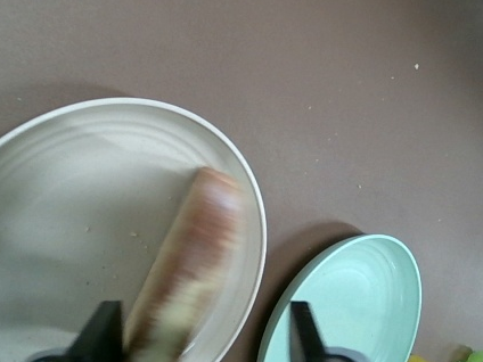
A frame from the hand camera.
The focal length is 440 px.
### Figure out whether the beige plate near (35, 219) lies left or right of the hand. Answer in JSON.
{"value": "left"}

### Give the sideways, vertical and forward/back distances from the fingertips to the bread slice near (189, 265). Give it in millimetres. Answer in JSON. Use signs: + is right and down and forward.
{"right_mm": -7, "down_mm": -17, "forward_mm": 13}

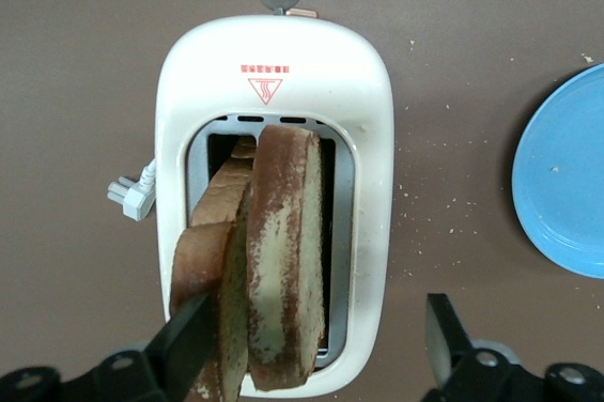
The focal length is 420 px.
### Figure out whether the blue plate near (603, 167) lies left or right of the hand. Answer in JSON.
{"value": "right"}

### Give the sideways, vertical and forward/back distances from the fingertips to the white toaster near (278, 76). Give it in millimetres. Answer in JSON. Use signs: + is right and down and forward.
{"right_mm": -23, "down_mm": -95, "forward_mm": 49}

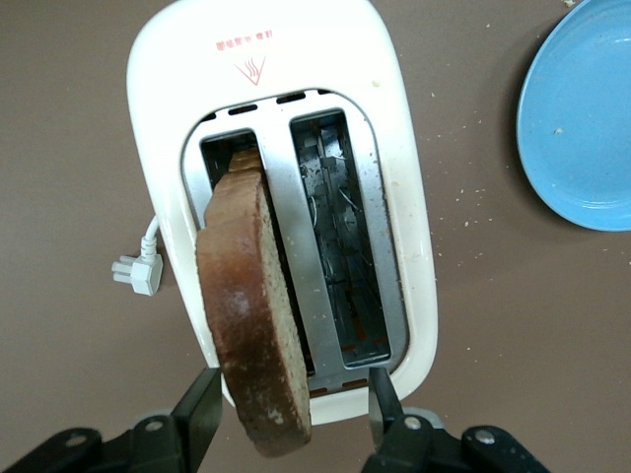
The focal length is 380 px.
### Figure out whether the white toaster near (169, 89) lies left or right of the hand. Answer in JSON.
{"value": "left"}

### Give the sideways, vertical and forward/back distances from the fingertips to the blue plate near (582, 109). Give it in millimetres. Answer in JSON. Positive means right and down and forward.
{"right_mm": 234, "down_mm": -159, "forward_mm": 173}

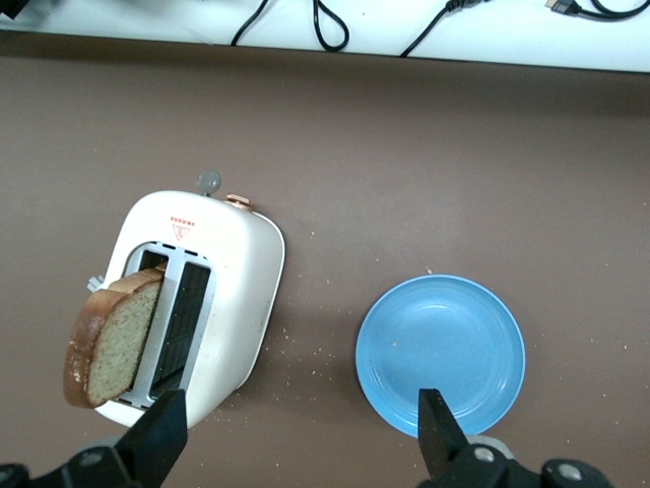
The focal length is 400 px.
### Figure out whether the white toaster near (223, 294) lies left or right of the hand. Answer in JSON.
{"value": "left"}

